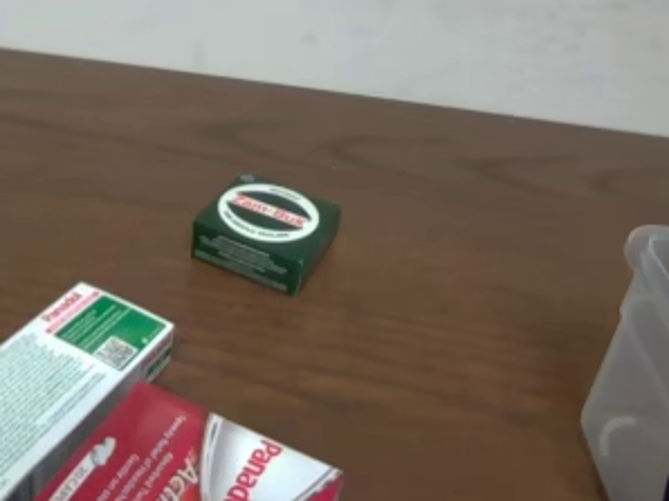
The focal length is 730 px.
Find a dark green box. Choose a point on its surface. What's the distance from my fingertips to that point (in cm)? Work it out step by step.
Where the fingertips would meet: pixel (296, 473), depth ≈ 9.5 cm
Dark green box: pixel (266, 228), depth ≈ 38.9 cm
Ahead = object depth - fingertip depth = 38.9 - 9.5 = 29.4 cm
Right of the fingertips ≈ -1.9 cm
Down from the fingertips ≈ -2.7 cm
Distance = sqrt(ahead^2 + right^2 + down^2) = sqrt(29.4^2 + (-1.9)^2 + (-2.7)^2) = 29.6 cm
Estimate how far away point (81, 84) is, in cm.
56.1
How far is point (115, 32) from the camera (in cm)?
58.7
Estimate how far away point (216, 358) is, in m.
0.339
